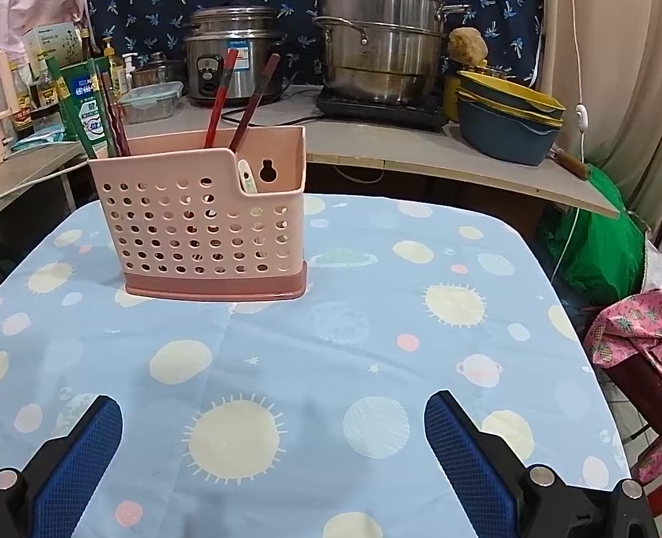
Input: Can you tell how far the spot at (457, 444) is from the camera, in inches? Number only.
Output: 3.3
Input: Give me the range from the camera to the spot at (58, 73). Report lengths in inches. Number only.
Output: 7.9
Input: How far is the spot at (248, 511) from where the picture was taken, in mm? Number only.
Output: 190
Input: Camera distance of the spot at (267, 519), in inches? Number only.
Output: 7.3
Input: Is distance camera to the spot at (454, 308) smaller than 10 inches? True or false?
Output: false
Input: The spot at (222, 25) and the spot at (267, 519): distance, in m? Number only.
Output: 0.927
